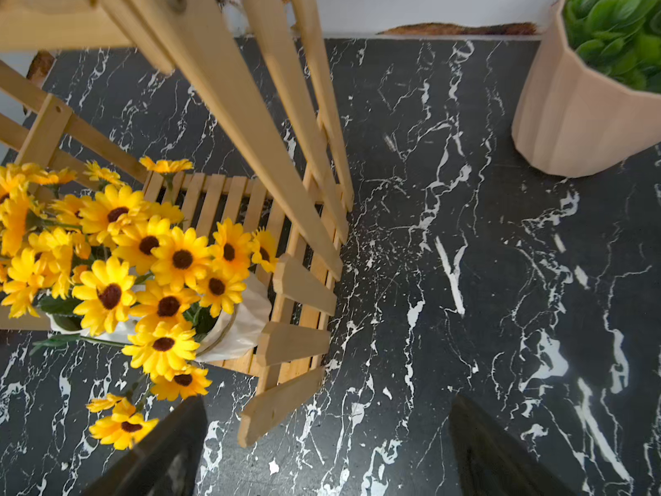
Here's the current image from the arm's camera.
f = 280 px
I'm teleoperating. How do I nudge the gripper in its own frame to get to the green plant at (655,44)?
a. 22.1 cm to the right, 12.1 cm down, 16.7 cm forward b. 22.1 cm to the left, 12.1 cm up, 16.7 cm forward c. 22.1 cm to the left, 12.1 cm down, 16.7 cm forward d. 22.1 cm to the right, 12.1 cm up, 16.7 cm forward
d
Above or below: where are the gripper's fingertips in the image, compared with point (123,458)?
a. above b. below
a
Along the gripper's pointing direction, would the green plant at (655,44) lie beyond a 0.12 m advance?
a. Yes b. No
a
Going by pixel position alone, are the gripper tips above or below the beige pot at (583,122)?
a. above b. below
b
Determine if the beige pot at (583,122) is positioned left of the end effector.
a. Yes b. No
b
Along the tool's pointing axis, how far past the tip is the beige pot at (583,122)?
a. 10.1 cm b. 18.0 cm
b
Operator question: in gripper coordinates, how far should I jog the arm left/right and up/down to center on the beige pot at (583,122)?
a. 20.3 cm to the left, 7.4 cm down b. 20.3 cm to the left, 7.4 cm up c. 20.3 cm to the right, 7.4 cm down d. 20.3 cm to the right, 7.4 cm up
d
